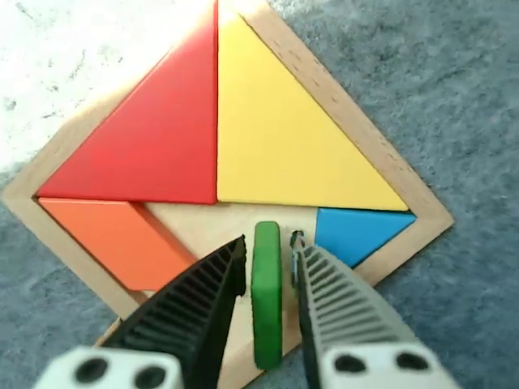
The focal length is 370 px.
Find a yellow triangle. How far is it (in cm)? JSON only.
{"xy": [284, 137], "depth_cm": 12.7}
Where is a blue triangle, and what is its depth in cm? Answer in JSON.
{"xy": [361, 231], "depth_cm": 13.2}
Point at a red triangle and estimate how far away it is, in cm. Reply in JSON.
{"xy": [154, 137], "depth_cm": 13.0}
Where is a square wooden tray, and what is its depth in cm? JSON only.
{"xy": [426, 219], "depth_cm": 13.0}
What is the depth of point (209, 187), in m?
0.132
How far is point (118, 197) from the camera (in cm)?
13.5
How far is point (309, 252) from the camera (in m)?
0.122
